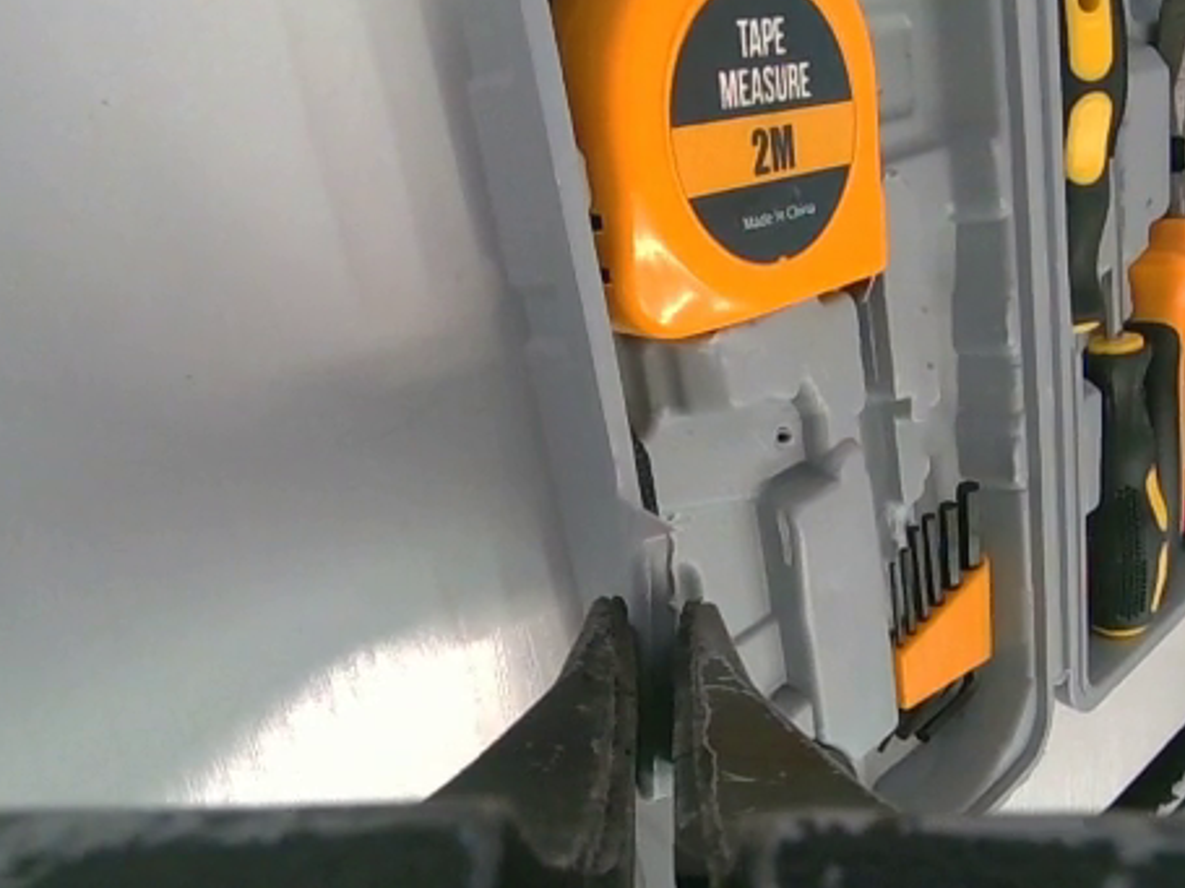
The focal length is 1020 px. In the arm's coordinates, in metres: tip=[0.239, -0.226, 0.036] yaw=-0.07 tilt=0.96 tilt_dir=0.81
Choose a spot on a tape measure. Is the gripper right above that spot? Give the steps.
Tape measure: pixel (709, 29)
Going straight down, the gripper lands at: (546, 589)
Gap right in the picture ≈ 0.010 m
Gap up in the picture ≈ 0.084 m
Picture right, in the arm's axes = (cos(yaw), sin(yaw)) = (cos(-0.07), sin(-0.07)) = (0.998, -0.070)
Picture up, in the arm's axes = (-sin(yaw), cos(yaw)) = (0.070, 0.998)
Move = gap right × picture right + gap up × picture up = 0.010 × (0.998, -0.070) + 0.084 × (0.070, 0.998) = (0.016, 0.083) m
Goal = tip + move = (0.239, -0.226) + (0.016, 0.083) = (0.255, -0.143) m
Distance to move = √(0.016² + 0.083²) = 0.085 m
Lined up (within 0.02 m)? 0.085 ≥ 0.02, so no
